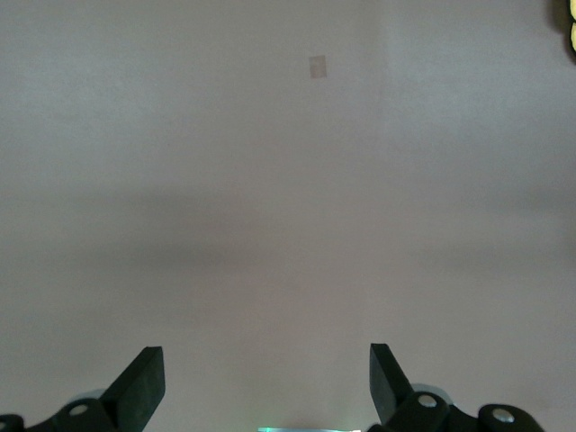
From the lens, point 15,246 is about 57.8 centimeters away.
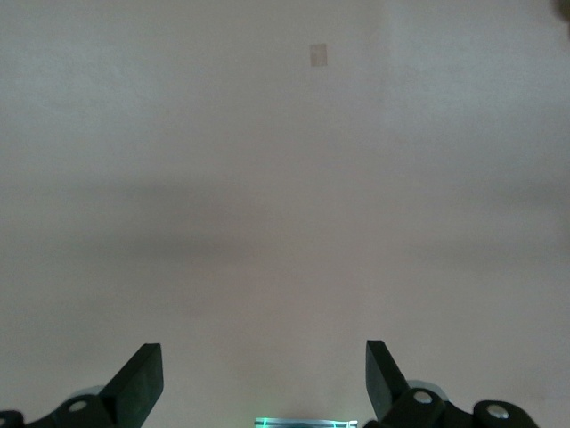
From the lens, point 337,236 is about 55.4 centimeters away.
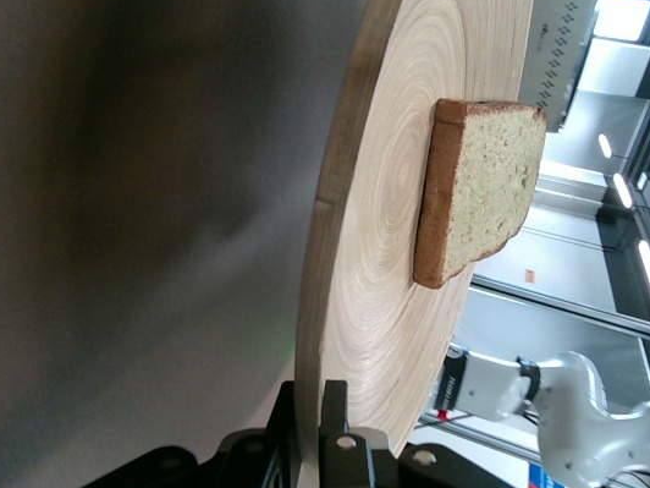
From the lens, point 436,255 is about 23.7 centimeters away.
